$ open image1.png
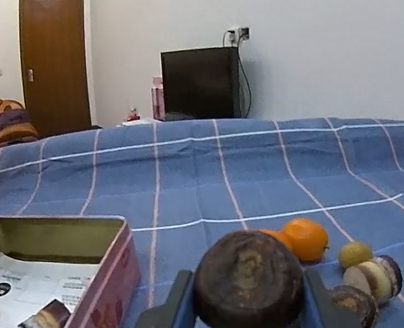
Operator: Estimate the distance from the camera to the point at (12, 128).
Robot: Roughly 2.99 m.
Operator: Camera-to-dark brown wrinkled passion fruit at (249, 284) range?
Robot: Around 0.10 m.
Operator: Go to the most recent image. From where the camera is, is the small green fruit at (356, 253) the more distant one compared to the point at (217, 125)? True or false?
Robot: False.
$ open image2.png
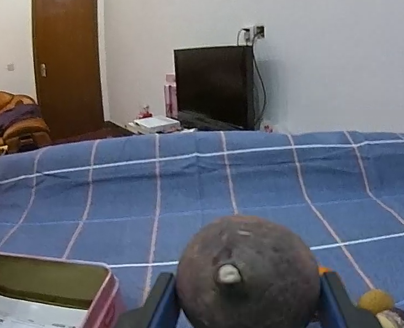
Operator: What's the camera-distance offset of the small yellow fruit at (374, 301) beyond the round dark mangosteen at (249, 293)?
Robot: That's about 0.10 m.
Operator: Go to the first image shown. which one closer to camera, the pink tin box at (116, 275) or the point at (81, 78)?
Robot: Should be the pink tin box at (116, 275).
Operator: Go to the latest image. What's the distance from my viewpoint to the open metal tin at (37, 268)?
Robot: Maybe 0.22 m.
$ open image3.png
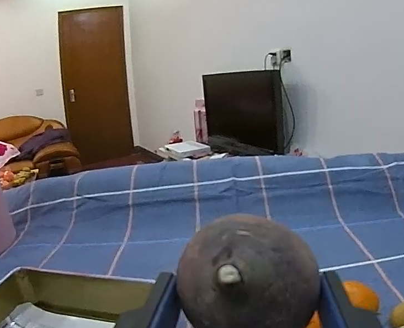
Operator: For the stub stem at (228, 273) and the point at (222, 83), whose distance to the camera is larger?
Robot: The point at (222, 83).
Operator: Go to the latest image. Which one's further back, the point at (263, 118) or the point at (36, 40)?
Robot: The point at (36, 40) is further away.
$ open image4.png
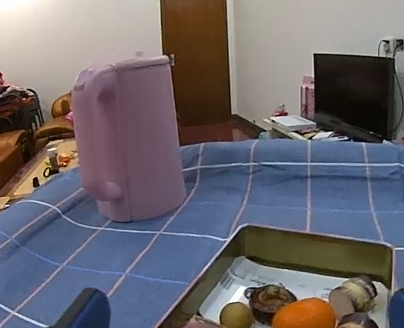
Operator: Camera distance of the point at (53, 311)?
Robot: It's roughly 0.28 m from the lens.
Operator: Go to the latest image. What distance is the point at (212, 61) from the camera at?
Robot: Close to 4.39 m.
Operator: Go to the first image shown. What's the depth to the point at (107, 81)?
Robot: The camera is 3.77 m from the point at (107, 81).
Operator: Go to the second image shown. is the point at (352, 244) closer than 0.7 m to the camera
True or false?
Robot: True.
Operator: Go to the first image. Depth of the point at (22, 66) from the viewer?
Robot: The point at (22, 66) sits about 3.70 m away.
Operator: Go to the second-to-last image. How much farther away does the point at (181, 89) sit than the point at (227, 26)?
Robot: Roughly 0.86 m farther from the camera.
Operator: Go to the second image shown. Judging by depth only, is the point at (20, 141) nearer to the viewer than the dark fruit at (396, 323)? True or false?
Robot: False.
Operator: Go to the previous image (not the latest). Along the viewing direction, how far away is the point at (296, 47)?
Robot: About 1.61 m from the camera.
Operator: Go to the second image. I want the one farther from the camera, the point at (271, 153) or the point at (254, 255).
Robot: I'd go with the point at (271, 153).
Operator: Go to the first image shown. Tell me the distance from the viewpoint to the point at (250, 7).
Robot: The depth is 1.64 m.
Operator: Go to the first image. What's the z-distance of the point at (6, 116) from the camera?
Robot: It's 3.11 m away.
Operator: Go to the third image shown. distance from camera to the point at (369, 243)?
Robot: It's about 0.32 m away.
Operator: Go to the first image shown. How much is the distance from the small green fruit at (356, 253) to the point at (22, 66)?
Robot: ~4.41 m
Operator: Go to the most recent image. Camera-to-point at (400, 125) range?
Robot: Estimated at 1.60 m.
